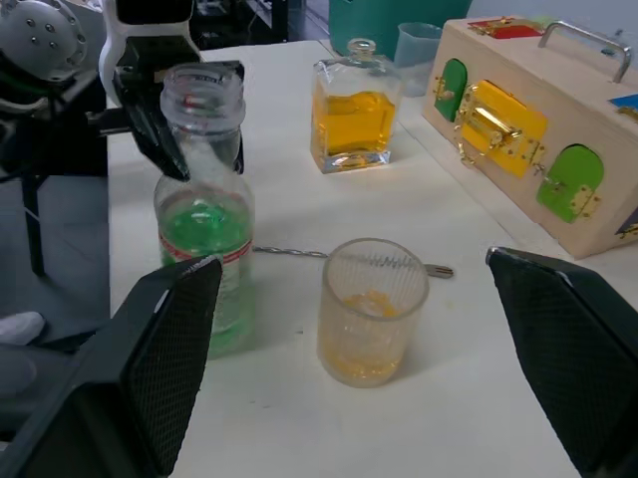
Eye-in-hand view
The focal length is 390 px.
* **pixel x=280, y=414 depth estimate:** 0.270 m
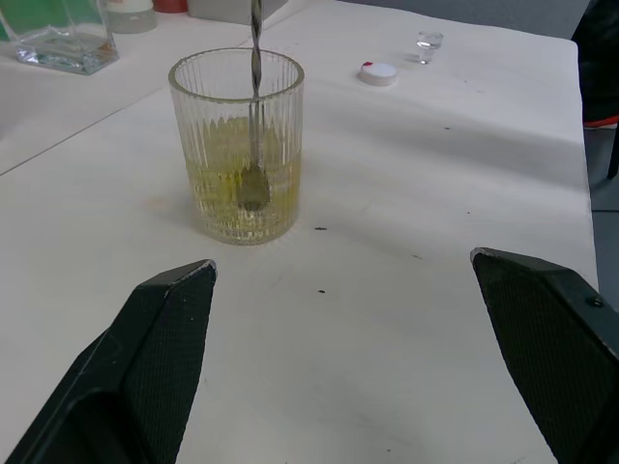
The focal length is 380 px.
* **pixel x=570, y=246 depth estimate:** 0.241 m
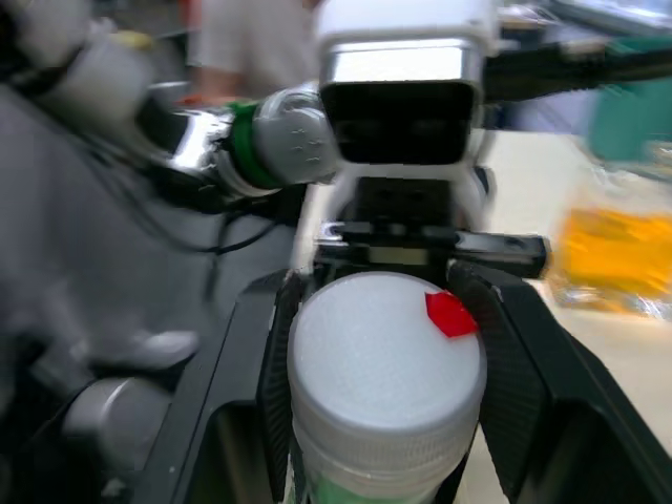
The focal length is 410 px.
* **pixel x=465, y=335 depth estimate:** 0.077 m
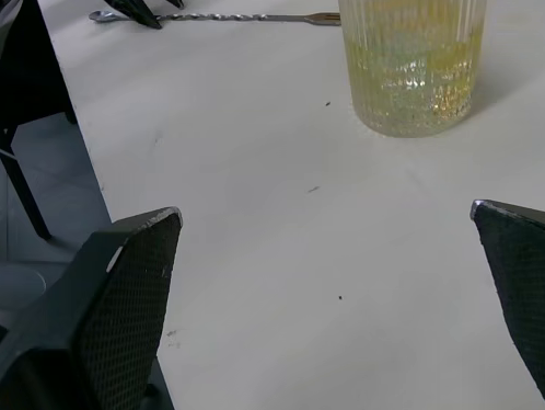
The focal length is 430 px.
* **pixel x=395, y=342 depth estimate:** 0.164 m
